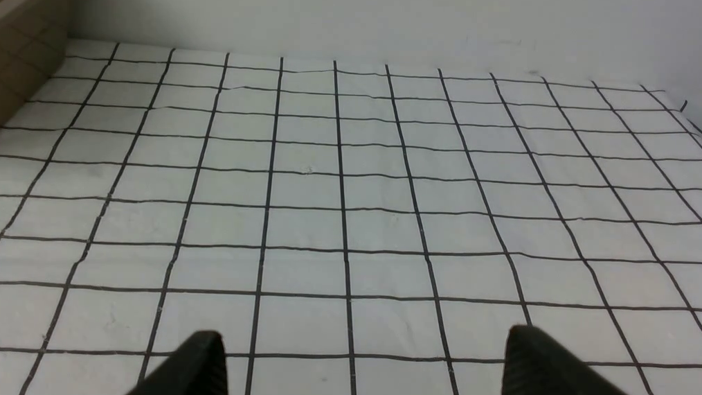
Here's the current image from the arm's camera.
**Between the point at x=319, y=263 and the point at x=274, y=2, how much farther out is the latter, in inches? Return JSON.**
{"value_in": 7.7}

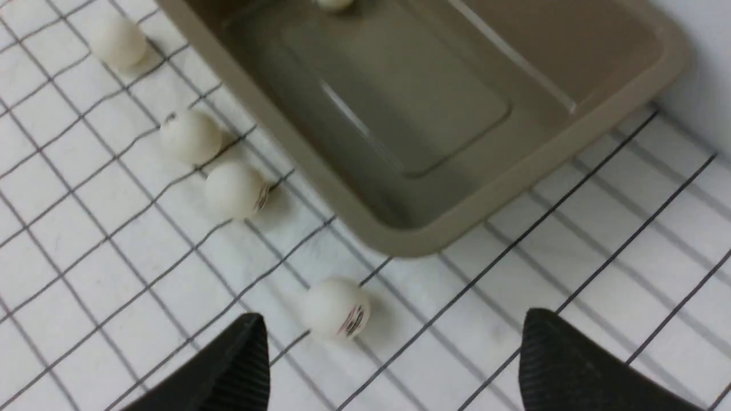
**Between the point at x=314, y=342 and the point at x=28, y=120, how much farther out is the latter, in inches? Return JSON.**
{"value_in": 2.6}

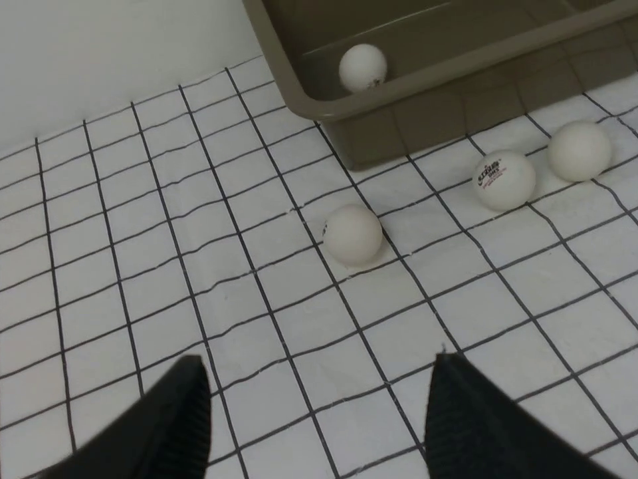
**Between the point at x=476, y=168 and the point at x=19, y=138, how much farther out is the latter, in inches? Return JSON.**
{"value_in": 5.7}

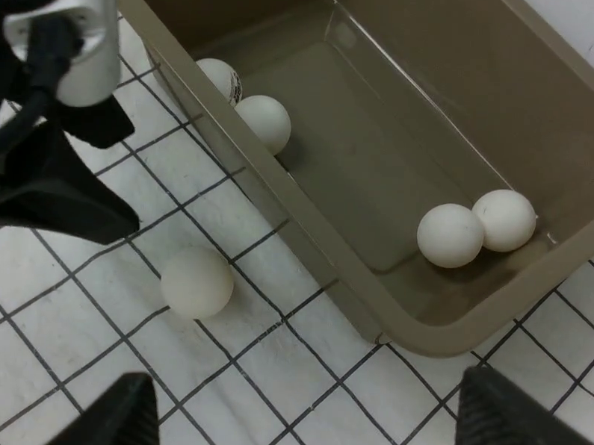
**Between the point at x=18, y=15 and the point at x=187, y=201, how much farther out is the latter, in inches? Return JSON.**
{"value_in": 9.3}

